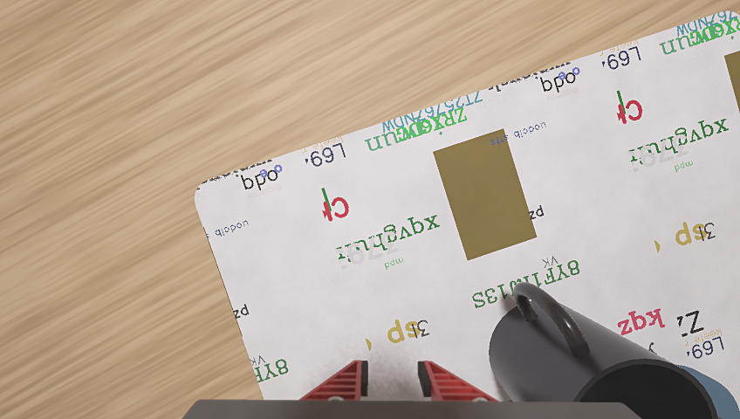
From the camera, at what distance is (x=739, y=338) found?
32.8 cm

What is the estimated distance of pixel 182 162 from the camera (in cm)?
30.6

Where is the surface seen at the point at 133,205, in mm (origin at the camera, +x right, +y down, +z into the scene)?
(-185, -3, 306)

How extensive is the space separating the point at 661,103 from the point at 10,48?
513 millimetres

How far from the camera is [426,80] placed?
0.310 meters

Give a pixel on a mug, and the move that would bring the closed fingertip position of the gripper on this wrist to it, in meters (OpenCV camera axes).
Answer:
[569, 373], offset (0.104, 0.033, 0.074)

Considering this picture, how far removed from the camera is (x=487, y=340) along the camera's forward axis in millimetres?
320

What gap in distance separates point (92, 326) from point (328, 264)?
0.629 ft

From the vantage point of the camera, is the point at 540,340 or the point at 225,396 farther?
the point at 225,396

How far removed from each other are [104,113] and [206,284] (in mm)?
154

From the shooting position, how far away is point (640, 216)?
32.1 cm

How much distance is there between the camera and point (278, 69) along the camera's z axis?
30.6cm

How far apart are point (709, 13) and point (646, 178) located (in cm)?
14.3

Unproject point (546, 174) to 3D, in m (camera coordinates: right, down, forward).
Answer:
(0.143, -0.029, 0.316)

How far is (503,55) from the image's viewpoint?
31.2cm

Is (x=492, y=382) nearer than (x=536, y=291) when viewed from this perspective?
No

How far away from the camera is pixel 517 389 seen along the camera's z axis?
0.869 ft
